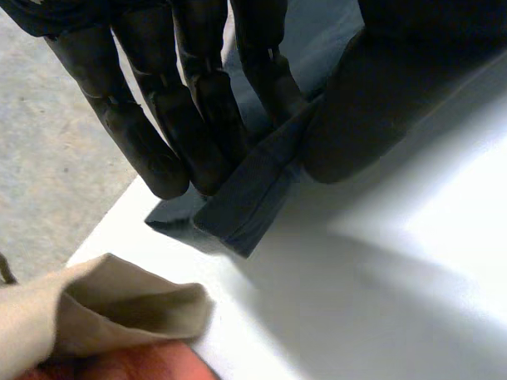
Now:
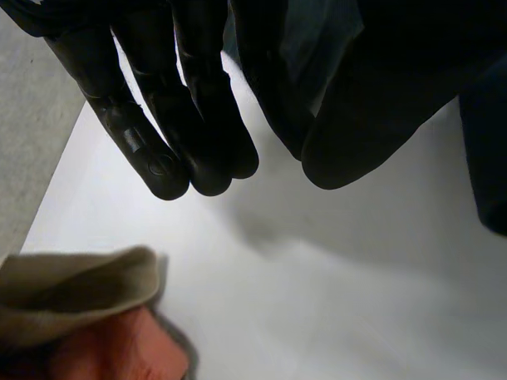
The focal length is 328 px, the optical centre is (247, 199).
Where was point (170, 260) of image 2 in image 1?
[215, 309]
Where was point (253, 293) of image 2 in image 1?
[299, 348]
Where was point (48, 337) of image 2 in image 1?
[94, 348]
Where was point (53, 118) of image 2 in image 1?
[124, 166]
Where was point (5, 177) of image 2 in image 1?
[68, 207]
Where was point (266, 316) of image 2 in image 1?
[309, 372]
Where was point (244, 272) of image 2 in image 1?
[292, 326]
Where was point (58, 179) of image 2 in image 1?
[112, 219]
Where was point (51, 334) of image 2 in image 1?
[98, 345]
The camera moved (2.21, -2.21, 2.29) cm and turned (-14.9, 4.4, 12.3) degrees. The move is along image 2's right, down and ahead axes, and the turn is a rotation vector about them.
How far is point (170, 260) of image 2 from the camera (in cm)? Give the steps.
In image 1: (215, 309)
Lens distortion: small
Corrected for the turn = (215, 309) rotated by (14.9, -4.4, -12.3) degrees = (206, 228)
Disparity in x = 206 - 170 = 36 px
Pixels from centre = 206 - 247 = -41 px
Depth = (focal length * move right - pixels from centre * move ahead) / disparity = (328 * 2.21 - (-41) * 2.29) / 36 = (724.88 - (-93.89)) / 36 = 818.77 / 36 = 22.7 cm
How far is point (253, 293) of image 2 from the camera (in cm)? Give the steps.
In image 1: (299, 348)
Lens distortion: small
Corrected for the turn = (299, 348) rotated by (14.9, -4.4, -12.3) degrees = (290, 243)
Disparity in y = 243 - 293 = -50 px
Pixels from centre = 243 - 199 = 44 px
Depth = (focal length * move down - pixels from centre * move ahead) / disparity = (328 * (-2.21) - 44 * 2.29) / (-50) = (-724.88 - 100.76) / (-50) = -825.64 / (-50) = 16.5 cm
